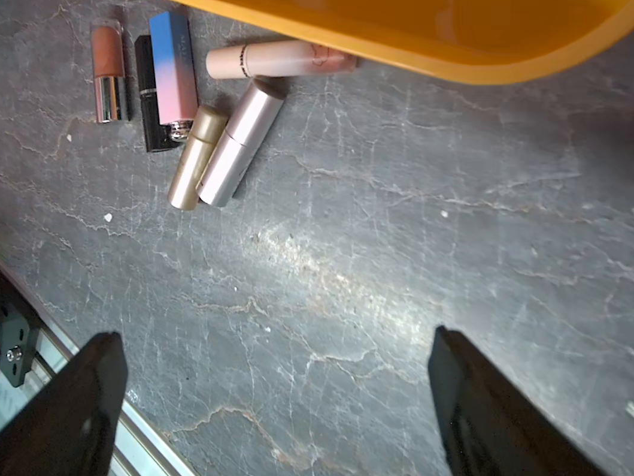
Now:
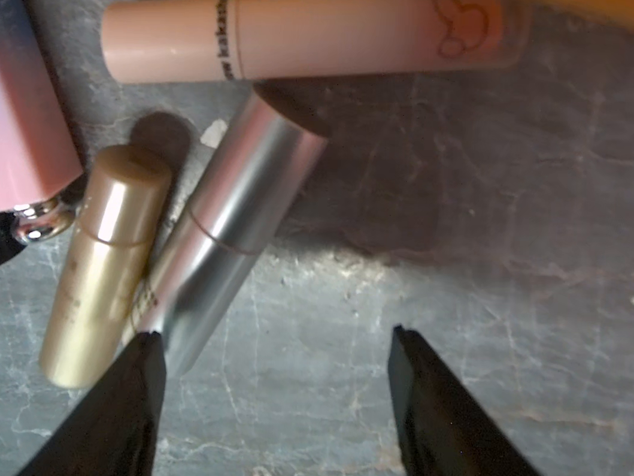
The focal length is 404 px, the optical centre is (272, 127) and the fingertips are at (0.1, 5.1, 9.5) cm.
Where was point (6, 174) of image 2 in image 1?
[171, 108]
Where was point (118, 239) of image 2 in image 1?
[204, 138]
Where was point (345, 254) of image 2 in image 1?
[296, 169]
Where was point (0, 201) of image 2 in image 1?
[168, 119]
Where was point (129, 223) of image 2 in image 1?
[208, 132]
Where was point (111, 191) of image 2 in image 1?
[202, 117]
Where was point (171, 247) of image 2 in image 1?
[220, 144]
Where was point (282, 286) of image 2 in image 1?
[268, 184]
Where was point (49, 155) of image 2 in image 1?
[186, 104]
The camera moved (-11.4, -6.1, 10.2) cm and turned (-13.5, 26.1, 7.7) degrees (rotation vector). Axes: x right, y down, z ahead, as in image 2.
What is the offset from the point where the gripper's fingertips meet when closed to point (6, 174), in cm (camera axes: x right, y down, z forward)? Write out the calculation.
Match in image 1: (171, 108)
Lens distortion: small
With the camera's turn undone = (171, 108) rotated by (13.5, -26.1, -7.7) degrees = (-90, 23)
Disparity in y = 23 - 174 = -151 px
Pixels from centre = 23 - 127 = -104 px
Depth = (focal length · move down - pixels from centre · move ahead) / disparity = (404 · (-6.1) - (-104) · 10.2) / (-151) = (-2464.4 - (-1060.8)) / (-151) = -1403.6 / (-151) = 9.3 cm
Right of the camera = (x - centre x) · depth / focal length = (6 - 272) · 9.3 / 404 = -6.1 cm
Down from the camera = (y - centre y) · depth / focal length = (174 - 127) · 9.3 / 404 = 1.1 cm
From the fingertips = (right, down, depth) - fingertips = (-6.1, 1.1, 9.3) - (0.1, 5.1, 9.5) = (-6.2, -4.0, -0.2) cm
Between the fingers? no
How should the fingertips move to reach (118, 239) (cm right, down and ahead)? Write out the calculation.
Match in image 1: (204, 138)
Lens distortion: small
With the camera's turn undone = (204, 138) rotated by (13.5, -26.1, -7.7) degrees = (-27, 58)
Disparity in y = 58 - 239 = -181 px
Pixels from centre = 58 - 127 = -69 px
Depth = (focal length · move down - pixels from centre · move ahead) / disparity = (404 · (-6.1) - (-69) · 10.2) / (-181) = (-2464.4 - (-703.8)) / (-181) = -1760.6 / (-181) = 9.7 cm
Right of the camera ≈ -3.7 cm
Down from the camera ≈ 2.5 cm
From the fingertips = (right, down, depth) - fingertips = (-3.7, 2.5, 9.7) - (0.1, 5.1, 9.5) = (-3.8, -2.6, 0.2) cm
Between the fingers? no
